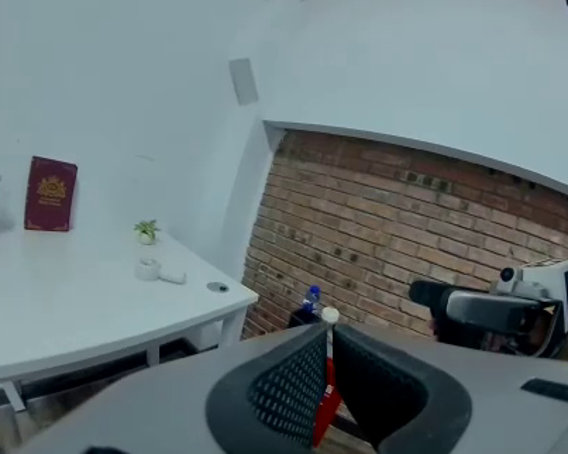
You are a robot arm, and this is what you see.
**How far does the camera sit from the spot at [307, 224]? (in metres) Roughly is fine.**
1.02 metres.

**Please tell me the depth of the spot at [233, 270] as seen from the camera. (in metres) Roughly is fine.**
1.19 metres.

**Now determine: the spot at [417, 154] or the spot at [303, 377], which is farther from the camera?**
The spot at [417, 154].

**Compute the depth of the spot at [419, 229] in camera coordinates. (in metres) Roughly is fine.**
0.75 metres.

